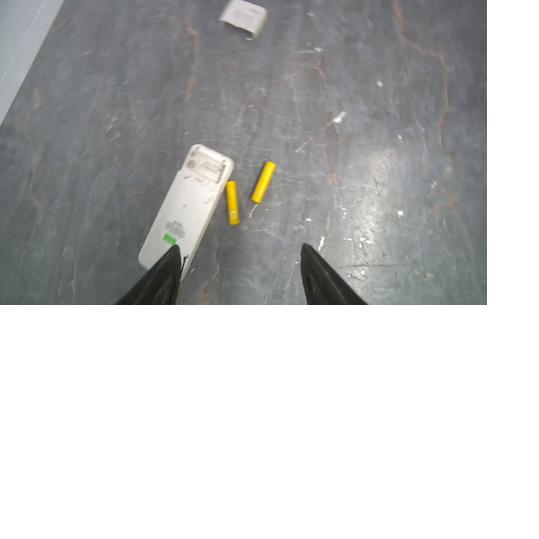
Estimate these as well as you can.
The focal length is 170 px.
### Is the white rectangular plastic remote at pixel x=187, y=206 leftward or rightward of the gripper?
left

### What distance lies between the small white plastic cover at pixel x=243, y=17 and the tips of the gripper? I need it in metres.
0.254 m

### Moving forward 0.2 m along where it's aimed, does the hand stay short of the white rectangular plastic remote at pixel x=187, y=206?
no

